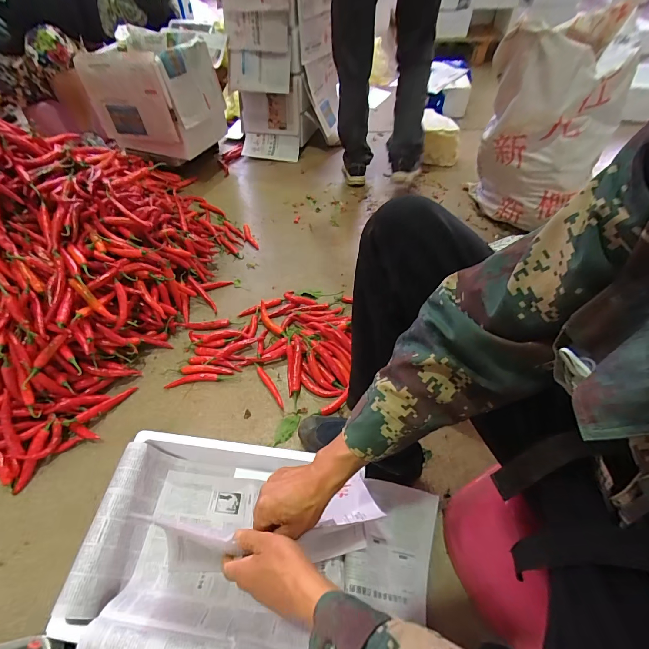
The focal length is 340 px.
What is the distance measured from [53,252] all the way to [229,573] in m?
0.78

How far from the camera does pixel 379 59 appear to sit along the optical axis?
2.18 metres

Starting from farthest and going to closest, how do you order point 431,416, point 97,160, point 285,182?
1. point 285,182
2. point 97,160
3. point 431,416

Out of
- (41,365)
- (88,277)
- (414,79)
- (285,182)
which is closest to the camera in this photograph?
(41,365)

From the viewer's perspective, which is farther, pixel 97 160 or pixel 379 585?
pixel 97 160

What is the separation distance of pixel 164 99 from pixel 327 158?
26.04 inches

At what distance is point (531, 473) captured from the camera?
1.180ft

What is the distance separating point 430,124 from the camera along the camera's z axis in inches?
58.46

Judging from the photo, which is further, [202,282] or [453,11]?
[453,11]

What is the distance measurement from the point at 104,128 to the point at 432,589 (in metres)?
1.86

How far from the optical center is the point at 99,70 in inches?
46.51

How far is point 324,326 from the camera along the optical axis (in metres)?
0.91

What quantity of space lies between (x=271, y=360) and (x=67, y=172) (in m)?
0.75

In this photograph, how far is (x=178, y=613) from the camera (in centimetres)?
48.9

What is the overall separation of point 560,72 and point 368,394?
1.05 meters

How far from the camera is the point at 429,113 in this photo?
1533mm

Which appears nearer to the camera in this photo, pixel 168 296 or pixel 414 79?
pixel 168 296

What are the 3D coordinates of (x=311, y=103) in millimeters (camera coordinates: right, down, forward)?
(-62, -912, 1474)

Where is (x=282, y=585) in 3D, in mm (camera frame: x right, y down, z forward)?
(-44, 273, 330)

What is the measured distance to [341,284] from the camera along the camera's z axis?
1061mm

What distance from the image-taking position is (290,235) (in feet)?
4.02

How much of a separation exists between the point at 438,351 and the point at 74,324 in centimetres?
76.7

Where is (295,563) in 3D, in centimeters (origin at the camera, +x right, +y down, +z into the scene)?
(-3.1, 25.4, 33.7)
